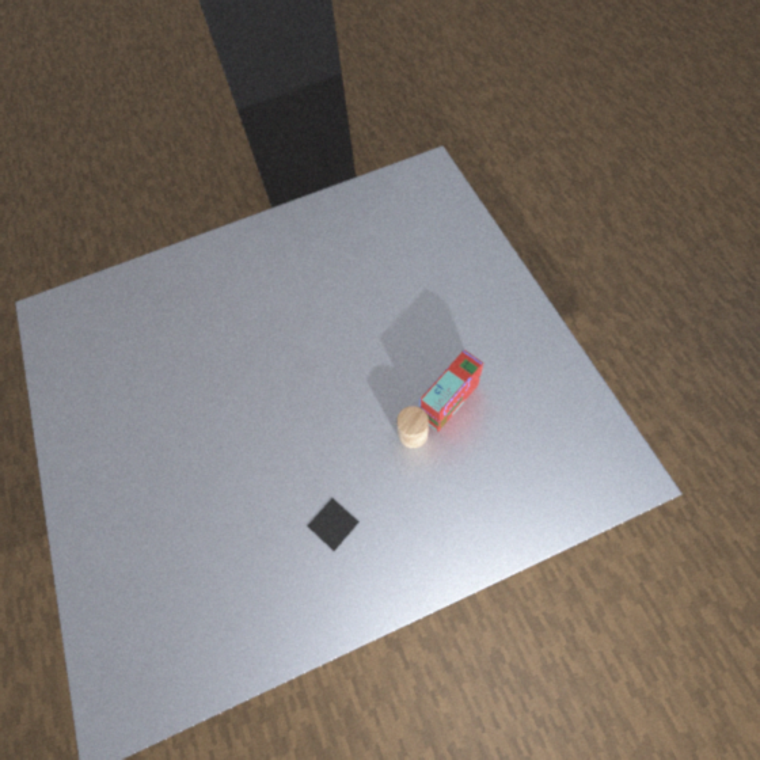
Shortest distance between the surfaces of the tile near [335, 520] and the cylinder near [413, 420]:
6 inches
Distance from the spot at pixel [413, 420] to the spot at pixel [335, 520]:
8 inches
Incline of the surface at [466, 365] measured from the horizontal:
0°
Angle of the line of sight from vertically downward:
25°
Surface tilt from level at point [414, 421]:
0°
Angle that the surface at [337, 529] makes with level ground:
0°
